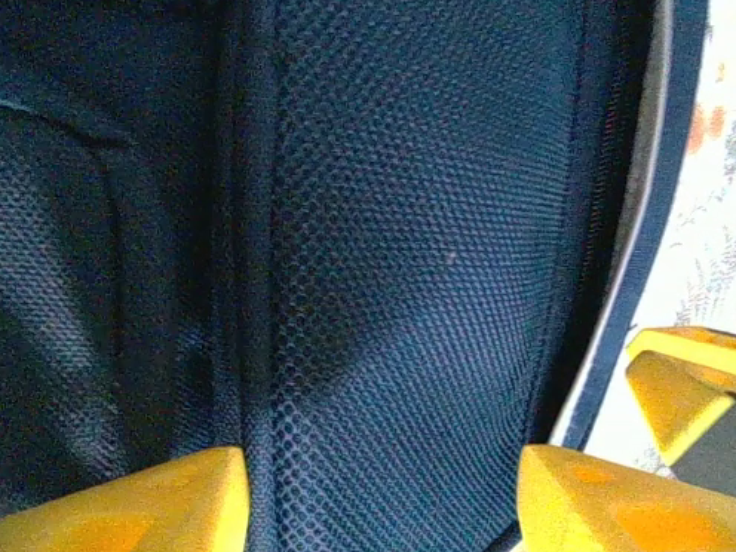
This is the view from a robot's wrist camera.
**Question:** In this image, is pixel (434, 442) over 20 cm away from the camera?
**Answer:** No.

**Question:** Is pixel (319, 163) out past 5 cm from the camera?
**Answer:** Yes.

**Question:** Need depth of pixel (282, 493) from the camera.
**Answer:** 9.7 cm.

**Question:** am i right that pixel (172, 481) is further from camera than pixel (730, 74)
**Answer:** No.

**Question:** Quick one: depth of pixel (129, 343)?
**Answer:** 9.0 cm.

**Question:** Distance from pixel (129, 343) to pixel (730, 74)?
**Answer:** 51.0 cm.

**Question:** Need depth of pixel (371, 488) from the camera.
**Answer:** 10.8 cm.

